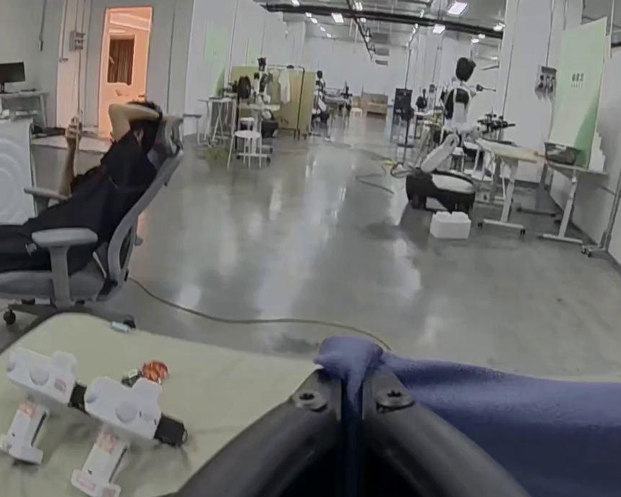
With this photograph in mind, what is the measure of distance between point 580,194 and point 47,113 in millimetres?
7887

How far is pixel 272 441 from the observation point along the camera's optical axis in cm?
8.0

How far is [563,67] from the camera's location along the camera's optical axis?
136.87 inches

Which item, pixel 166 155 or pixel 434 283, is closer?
pixel 166 155

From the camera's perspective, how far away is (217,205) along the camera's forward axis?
3.666 metres

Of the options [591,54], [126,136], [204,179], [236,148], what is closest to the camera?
[126,136]

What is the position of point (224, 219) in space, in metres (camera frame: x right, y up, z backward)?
(-0.713, 0.229, -3.351)

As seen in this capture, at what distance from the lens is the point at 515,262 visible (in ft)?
9.344

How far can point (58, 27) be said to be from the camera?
5367 mm

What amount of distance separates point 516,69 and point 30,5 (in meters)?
7.855

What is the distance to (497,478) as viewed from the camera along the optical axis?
0.064m

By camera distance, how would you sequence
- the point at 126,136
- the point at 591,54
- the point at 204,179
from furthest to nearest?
the point at 204,179
the point at 591,54
the point at 126,136

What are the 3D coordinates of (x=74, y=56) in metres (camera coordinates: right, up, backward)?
(-4.163, 3.131, -5.822)

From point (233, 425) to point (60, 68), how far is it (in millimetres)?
7073

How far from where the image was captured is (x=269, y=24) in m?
6.750

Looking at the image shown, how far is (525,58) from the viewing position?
4.708m

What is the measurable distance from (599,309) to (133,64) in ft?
23.261

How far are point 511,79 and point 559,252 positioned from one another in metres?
3.042

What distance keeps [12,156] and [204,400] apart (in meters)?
1.965

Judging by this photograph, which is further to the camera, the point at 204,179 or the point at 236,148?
the point at 236,148

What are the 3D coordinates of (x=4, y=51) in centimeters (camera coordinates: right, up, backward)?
(-512.1, 295.2, -499.1)

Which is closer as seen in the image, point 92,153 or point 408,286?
point 408,286

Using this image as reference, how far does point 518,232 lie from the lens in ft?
11.446
